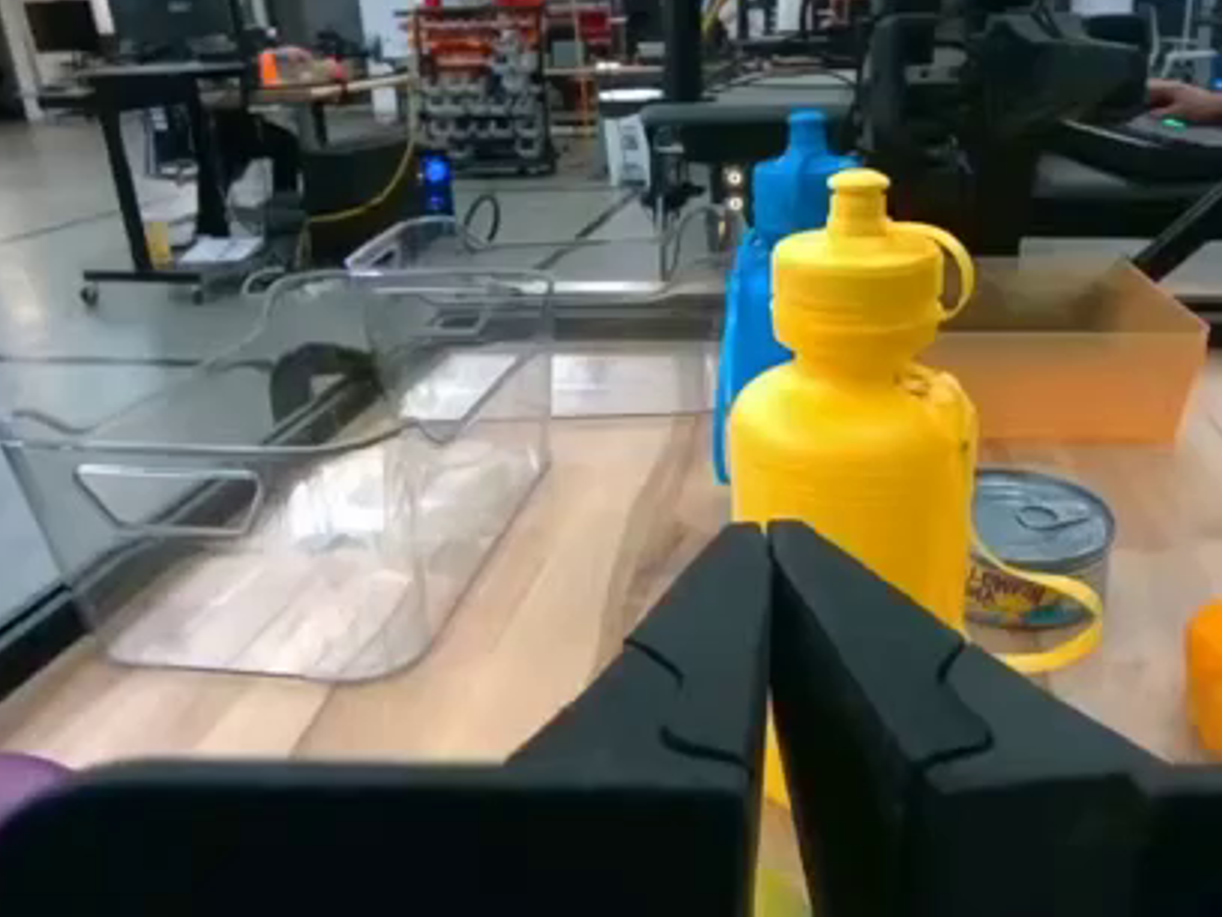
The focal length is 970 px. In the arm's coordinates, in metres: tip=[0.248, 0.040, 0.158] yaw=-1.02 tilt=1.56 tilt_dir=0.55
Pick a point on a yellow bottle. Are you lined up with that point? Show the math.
Yellow bottle: at (855, 421)
Going straight down, the gripper lands: below the image
Offset right in the image ~ 0.034 m
Offset up in the image ~ 0.145 m
Image right, in the arm's axes = (cos(yaw), sin(yaw)) = (cos(-1.02), sin(-1.02)) = (0.523, -0.852)
Image up, in the arm's axes = (-sin(yaw), cos(yaw)) = (0.852, 0.523)
Move = offset right * image right + offset up * image up = 0.034 * (0.523, -0.852) + 0.145 * (0.852, 0.523) = (0.141, 0.047) m
Target = tip + move = (0.248, 0.040) + (0.141, 0.047) = (0.389, 0.087) m
Length of the move = sqrt(0.141**2 + 0.047**2) = 0.149 m
Lined up (within 0.02 m)? 0.149 >= 0.02, so no
